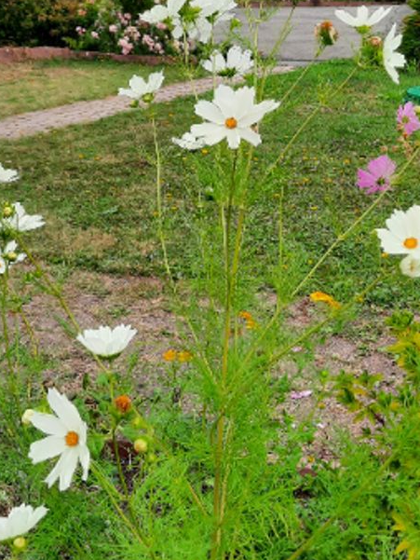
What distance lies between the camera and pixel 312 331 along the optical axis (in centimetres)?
121

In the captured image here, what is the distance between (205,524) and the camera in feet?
4.51

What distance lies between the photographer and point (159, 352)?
2.98 meters

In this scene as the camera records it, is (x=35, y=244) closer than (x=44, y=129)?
Yes

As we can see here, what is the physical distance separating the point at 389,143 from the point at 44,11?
636 cm

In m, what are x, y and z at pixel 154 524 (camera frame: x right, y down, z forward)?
(-0.09, 0.40, 1.41)

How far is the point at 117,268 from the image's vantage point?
12.4ft

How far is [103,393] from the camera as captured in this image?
6.97 feet

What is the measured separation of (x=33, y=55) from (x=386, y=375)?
876 cm

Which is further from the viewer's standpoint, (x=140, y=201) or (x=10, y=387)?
(x=140, y=201)

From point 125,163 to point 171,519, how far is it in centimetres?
437

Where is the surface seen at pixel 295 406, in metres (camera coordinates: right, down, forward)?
(0.25, 0.37, 2.48)

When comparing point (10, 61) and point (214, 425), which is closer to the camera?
point (214, 425)

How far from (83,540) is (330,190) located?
3434 mm

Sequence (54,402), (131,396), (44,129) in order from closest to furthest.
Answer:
(54,402), (131,396), (44,129)

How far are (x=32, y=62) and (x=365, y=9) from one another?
9395 mm

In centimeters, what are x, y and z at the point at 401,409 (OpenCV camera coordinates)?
(35, 24, 153)

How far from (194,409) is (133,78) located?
3.68 ft

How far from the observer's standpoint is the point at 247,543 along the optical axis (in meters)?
1.50

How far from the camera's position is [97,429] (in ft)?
5.92

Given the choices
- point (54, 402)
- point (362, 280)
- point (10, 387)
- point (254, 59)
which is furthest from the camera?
point (362, 280)

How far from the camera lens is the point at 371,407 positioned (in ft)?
5.24

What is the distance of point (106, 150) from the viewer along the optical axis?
605 centimetres
